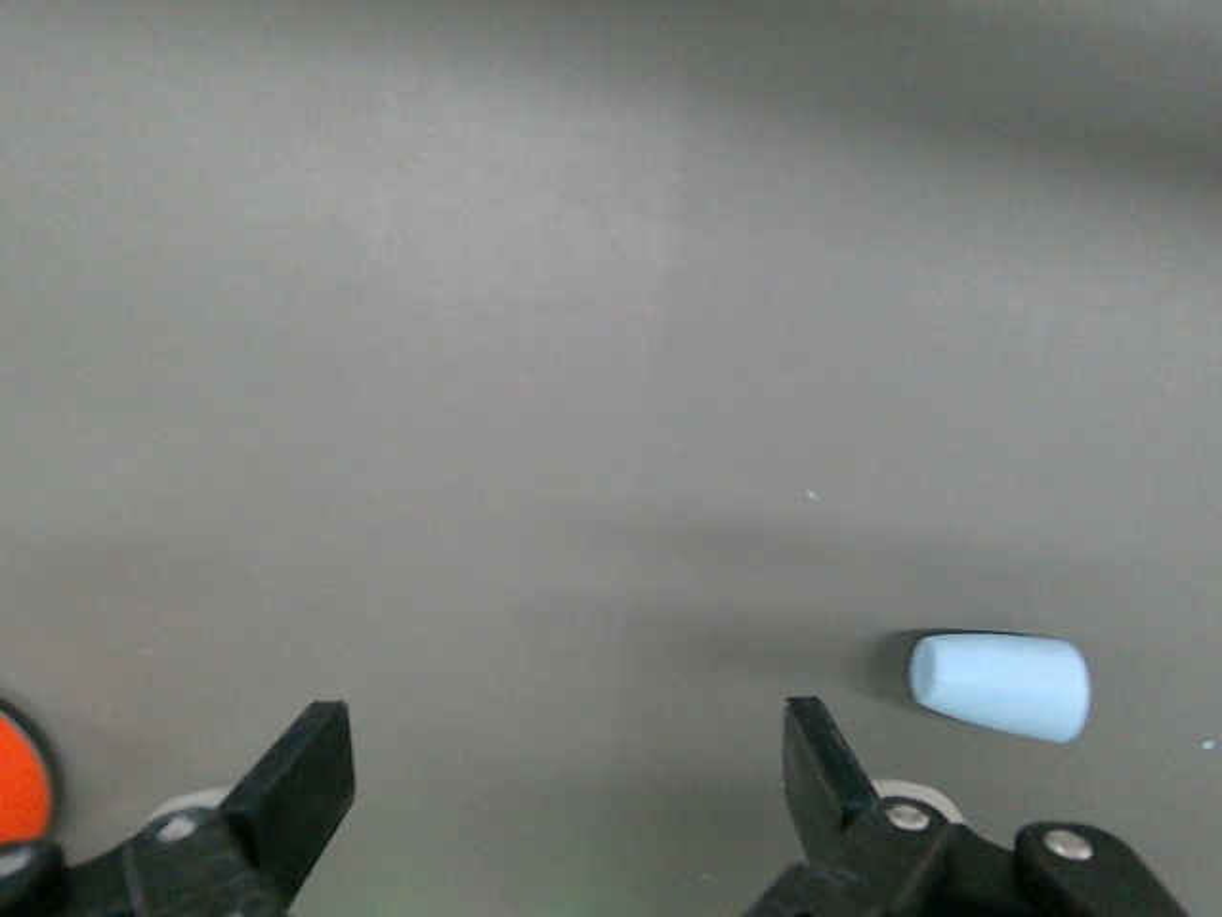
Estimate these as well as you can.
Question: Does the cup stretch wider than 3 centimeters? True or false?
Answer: true

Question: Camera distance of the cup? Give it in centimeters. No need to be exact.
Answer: 55

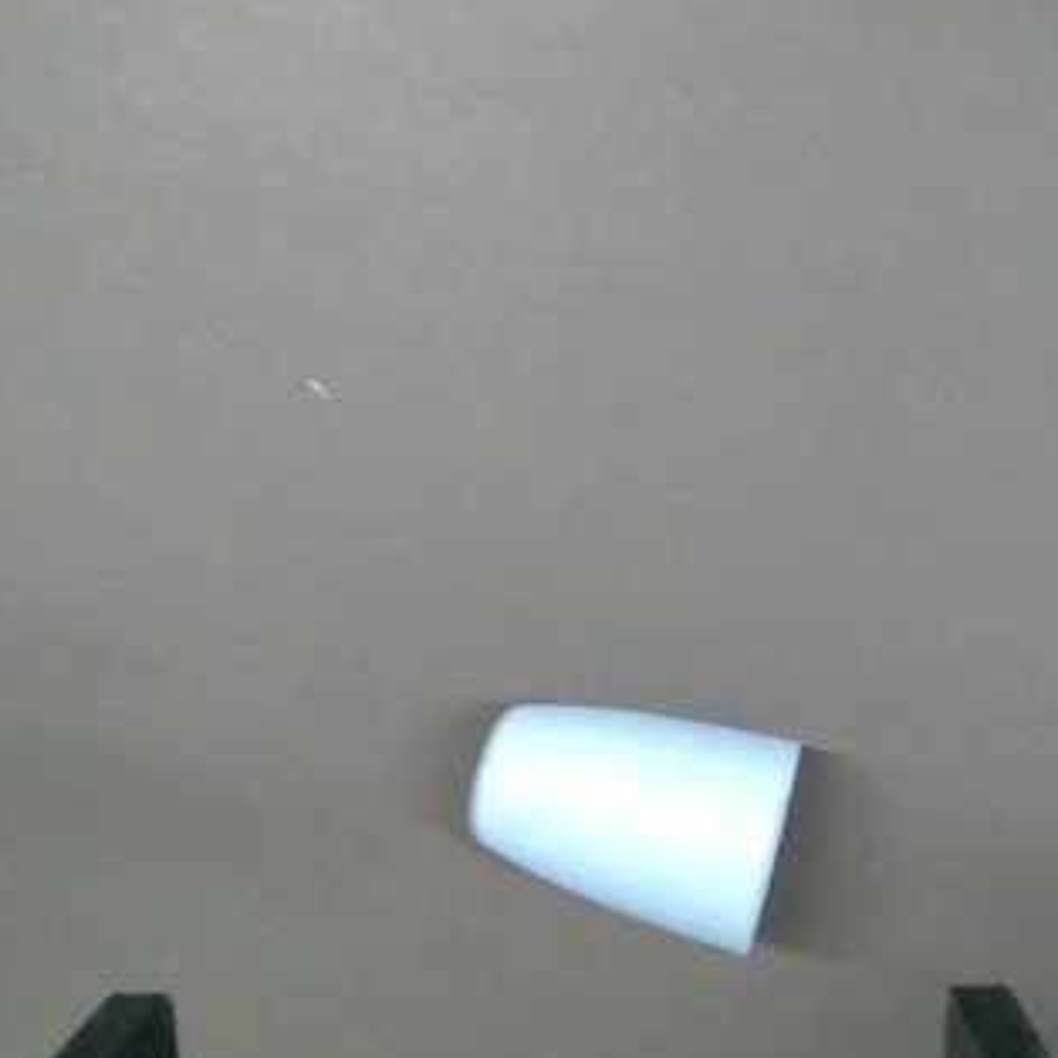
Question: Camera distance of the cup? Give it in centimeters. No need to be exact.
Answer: 44

